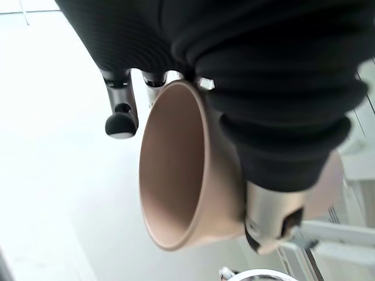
Range to the spot at pixel (123, 29)? Answer in a sentence.

The spot at pixel (123, 29) sits 0.06m from the camera.

What is the depth value of the spot at pixel (283, 187)? Answer in a sentence.

The z-distance from the camera to the spot at pixel (283, 187) is 0.06m.

how much further is the spot at pixel (99, 240) than the spot at pixel (199, 144) from the cam
Answer in a sentence.

The range offset of the spot at pixel (99, 240) beyond the spot at pixel (199, 144) is 0.59m.

Which is the more faraway one, the spot at pixel (252, 27) or the spot at pixel (339, 190)? Answer in a sentence.

Of the spot at pixel (252, 27) and the spot at pixel (339, 190), the one with the larger depth is the spot at pixel (339, 190).

